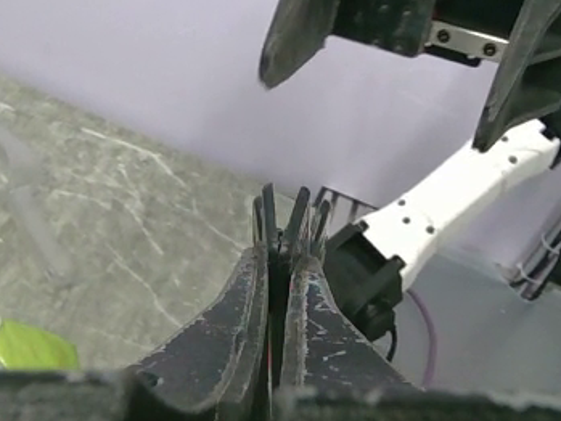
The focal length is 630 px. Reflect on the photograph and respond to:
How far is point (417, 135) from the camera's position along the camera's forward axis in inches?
30.98

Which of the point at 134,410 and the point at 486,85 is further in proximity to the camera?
the point at 486,85

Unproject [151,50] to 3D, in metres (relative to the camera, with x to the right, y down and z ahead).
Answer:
(-0.163, -0.204, 0.806)

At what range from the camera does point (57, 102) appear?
32.32 inches

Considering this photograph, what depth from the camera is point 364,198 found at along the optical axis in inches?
33.71

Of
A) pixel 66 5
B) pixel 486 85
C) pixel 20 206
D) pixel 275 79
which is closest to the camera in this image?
pixel 275 79

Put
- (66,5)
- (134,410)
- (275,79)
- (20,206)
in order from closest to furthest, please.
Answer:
1. (134,410)
2. (275,79)
3. (20,206)
4. (66,5)

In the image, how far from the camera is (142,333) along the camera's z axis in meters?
0.584

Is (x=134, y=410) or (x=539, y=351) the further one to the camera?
(x=539, y=351)

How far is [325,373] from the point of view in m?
0.080

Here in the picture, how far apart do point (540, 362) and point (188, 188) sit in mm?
467

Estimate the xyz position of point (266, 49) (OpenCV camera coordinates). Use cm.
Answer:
(-0.5, -5.3, 20.4)

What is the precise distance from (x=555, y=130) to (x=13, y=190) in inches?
21.27

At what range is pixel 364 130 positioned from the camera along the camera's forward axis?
0.800 m

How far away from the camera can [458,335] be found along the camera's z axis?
0.720m

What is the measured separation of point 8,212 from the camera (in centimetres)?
64.5

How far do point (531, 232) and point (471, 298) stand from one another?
12.7 cm

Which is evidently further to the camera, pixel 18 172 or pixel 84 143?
pixel 84 143

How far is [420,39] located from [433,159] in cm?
56.0

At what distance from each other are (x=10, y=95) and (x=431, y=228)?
0.559 metres

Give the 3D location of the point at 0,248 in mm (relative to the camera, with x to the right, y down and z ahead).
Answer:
(-264, 35, 607)

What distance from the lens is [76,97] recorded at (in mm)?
870

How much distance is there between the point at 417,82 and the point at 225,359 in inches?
27.84
